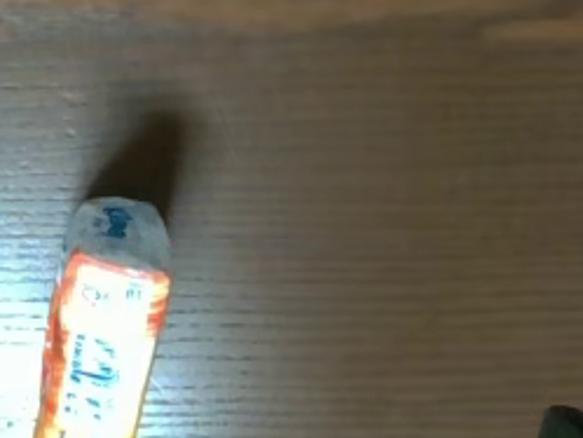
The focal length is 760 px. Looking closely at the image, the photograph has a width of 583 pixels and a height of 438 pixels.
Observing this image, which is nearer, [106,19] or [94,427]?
[94,427]

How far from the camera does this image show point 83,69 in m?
0.217

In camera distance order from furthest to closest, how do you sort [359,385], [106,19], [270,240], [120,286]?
1. [359,385]
2. [270,240]
3. [106,19]
4. [120,286]

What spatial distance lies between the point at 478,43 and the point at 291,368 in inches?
4.60

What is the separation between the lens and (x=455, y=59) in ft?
0.781

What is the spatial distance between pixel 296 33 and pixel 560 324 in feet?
0.429

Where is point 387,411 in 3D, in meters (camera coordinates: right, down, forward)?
(0.031, 0.065, 0.270)

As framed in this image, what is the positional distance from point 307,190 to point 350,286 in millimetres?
36

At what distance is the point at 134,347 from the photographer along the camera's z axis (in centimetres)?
18.5

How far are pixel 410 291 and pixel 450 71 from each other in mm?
70

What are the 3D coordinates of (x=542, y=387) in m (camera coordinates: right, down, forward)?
(0.082, 0.056, 0.278)

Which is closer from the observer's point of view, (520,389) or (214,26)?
(214,26)

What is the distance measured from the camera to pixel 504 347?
271 millimetres

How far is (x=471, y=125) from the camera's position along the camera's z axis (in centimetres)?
24.5

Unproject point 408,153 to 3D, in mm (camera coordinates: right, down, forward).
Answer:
(34, -20, 244)

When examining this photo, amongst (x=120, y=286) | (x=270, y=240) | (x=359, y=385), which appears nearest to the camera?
(x=120, y=286)

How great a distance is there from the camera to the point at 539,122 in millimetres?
249

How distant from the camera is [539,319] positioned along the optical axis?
0.270 m

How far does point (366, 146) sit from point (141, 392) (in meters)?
0.102

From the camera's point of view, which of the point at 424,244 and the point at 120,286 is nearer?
the point at 120,286

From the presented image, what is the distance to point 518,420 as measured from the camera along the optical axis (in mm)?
280

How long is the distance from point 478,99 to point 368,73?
3.5 centimetres

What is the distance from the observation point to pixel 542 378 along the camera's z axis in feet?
0.909
